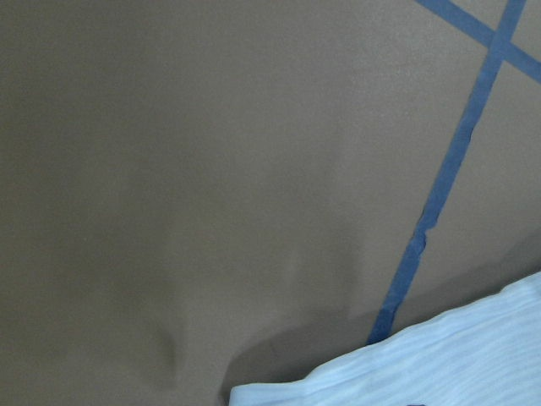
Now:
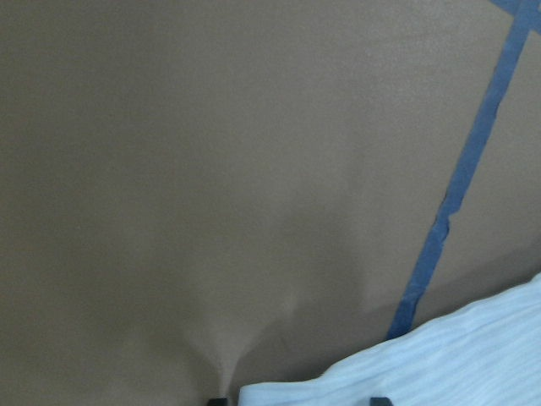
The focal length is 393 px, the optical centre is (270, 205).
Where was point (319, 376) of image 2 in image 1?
[303, 378]
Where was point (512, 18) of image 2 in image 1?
[487, 49]
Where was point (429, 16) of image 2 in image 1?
[410, 47]
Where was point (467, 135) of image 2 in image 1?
[443, 157]
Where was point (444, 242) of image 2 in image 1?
[421, 255]
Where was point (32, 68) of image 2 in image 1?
[43, 92]
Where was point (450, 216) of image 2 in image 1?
[427, 231]
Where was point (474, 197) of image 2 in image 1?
[449, 214]
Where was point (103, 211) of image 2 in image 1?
[107, 224]
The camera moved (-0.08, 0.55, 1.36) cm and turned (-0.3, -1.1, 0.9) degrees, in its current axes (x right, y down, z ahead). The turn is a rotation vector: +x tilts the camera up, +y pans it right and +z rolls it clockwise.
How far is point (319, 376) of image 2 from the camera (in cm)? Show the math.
Match in image 1: (303, 378)
Lens distortion: small
Corrected for the turn = (303, 378) rotated by (0.3, 1.1, -0.9) degrees = (313, 375)
Shift in x = 313 − 319 = -6 px, too small to triangulate
Estimated depth ≈ 16.6 cm
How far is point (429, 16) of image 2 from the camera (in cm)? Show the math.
Match in image 1: (410, 47)
Lens distortion: small
Corrected for the turn = (410, 47) rotated by (0.3, 1.1, -0.9) degrees = (416, 41)
Shift in y = 41 − 16 = 25 px
Pixels from centre = 41 − 205 = -164 px
Depth = (focal length × move down − pixels from centre × move ahead) / shift = (393 × 0.55 − (-164) × 1.36) / 25 = (216.15 − (-223.04)) / 25 = 439.19 / 25 = 17.6 cm
